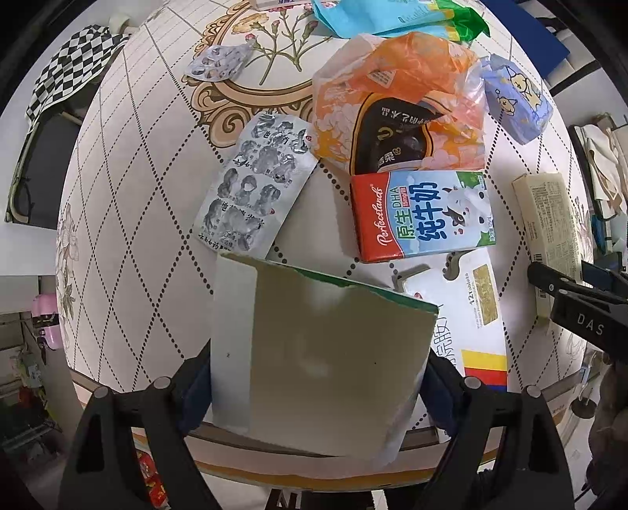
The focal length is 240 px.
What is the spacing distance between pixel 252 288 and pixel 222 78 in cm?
25.5

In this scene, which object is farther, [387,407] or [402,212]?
[402,212]

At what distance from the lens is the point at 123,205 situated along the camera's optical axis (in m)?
0.196

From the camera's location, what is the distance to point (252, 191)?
0.187 metres

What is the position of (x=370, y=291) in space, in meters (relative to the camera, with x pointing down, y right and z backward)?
(0.008, 0.018, -0.079)

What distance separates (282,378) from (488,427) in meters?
0.072

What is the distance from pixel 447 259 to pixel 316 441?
0.535ft

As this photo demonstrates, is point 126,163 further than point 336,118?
Yes

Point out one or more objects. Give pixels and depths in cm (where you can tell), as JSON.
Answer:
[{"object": "milk carton", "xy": [423, 215], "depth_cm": 15.2}, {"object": "flattened green-edged cardboard box", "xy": [321, 353], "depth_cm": 7.9}, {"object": "white tablet box", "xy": [466, 318], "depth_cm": 17.3}, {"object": "orange plastic bag", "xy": [397, 98], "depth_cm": 13.3}, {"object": "checkered chair", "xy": [66, 79]}, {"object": "large foil blister sheet", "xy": [254, 188], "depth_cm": 18.7}]

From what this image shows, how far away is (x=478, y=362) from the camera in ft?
0.556

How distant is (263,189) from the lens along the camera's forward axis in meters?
0.187

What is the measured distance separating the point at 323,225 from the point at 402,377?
131mm

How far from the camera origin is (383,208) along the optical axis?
0.507ft

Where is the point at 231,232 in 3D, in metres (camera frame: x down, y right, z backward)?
(-0.028, -0.069, -0.189)

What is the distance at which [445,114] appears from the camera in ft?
0.449

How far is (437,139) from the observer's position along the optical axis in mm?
148

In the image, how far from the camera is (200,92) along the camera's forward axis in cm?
19.1

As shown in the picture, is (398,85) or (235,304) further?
(398,85)
